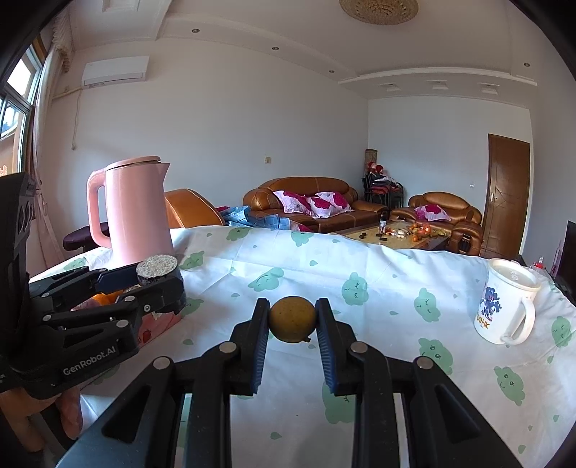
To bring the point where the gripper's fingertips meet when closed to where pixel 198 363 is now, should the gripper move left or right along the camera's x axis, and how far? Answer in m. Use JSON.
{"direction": "left", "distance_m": 0.037}

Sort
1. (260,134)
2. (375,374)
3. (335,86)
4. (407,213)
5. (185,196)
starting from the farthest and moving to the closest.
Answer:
(335,86), (407,213), (260,134), (185,196), (375,374)

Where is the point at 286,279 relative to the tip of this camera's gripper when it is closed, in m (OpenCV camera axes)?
(-0.008, 0.016, 0.239)

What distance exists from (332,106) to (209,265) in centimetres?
402.7

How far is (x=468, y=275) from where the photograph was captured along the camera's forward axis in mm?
289

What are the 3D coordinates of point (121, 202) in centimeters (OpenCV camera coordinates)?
(-30.2, -8.2, 30.5)

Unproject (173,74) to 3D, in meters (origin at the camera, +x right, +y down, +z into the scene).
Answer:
(-1.378, -2.035, 1.709)

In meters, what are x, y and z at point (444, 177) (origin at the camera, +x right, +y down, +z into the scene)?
(2.791, -1.277, 3.147)

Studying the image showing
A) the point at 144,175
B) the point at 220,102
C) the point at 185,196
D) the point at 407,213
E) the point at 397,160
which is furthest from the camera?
the point at 397,160

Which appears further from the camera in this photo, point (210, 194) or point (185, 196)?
point (210, 194)

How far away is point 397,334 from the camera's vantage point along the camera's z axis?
9.38 inches

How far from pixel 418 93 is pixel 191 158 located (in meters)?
4.184

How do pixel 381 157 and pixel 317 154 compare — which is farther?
pixel 381 157

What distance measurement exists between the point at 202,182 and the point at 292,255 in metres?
2.406

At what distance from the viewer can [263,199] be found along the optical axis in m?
2.576

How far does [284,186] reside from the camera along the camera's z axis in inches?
112.78

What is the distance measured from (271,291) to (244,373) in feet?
0.903

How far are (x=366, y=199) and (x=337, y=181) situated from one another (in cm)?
83.6

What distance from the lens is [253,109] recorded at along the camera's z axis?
2529mm

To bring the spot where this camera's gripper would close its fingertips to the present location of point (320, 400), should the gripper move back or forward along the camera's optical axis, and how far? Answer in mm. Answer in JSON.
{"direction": "forward", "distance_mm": 31}

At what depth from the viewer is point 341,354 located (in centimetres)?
7.5

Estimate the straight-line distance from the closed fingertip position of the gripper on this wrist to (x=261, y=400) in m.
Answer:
0.105

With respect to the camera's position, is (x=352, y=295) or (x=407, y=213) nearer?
(x=352, y=295)

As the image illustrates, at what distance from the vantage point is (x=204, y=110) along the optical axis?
2137mm

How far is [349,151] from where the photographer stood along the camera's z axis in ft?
12.754

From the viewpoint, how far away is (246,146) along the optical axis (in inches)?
103.85

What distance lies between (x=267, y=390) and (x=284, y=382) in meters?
0.020
